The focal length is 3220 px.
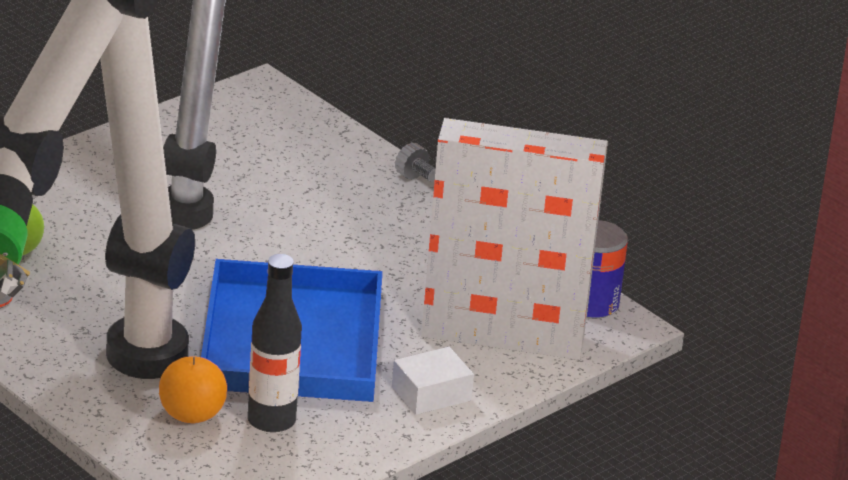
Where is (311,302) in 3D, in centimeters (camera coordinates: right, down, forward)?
(-14.5, 8.1, 416.3)

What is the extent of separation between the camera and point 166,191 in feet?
12.700

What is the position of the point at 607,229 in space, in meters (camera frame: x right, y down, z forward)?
(0.237, -0.014, 4.162)

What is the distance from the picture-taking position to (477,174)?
13.050 feet

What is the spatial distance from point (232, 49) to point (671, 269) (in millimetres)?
1073

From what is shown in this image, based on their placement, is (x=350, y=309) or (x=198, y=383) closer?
(x=198, y=383)

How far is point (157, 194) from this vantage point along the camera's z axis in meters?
3.852

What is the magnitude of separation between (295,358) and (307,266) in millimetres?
319

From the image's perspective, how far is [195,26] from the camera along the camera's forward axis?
4198mm

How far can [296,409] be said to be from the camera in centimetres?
393.9

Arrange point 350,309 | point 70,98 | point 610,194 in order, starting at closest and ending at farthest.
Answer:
point 70,98
point 350,309
point 610,194

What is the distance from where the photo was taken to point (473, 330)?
4102 millimetres

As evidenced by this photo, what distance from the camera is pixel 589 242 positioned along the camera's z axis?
4006mm

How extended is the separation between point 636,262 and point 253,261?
5.584ft

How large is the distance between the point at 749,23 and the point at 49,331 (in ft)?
9.134

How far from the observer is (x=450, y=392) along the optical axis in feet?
13.078
